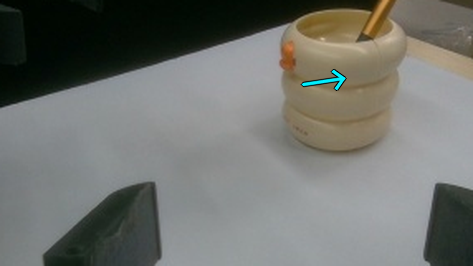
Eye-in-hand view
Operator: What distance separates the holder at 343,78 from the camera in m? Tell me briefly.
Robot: Roughly 0.276 m from the viewpoint.
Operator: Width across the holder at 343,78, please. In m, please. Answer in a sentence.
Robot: I'd estimate 0.097 m.
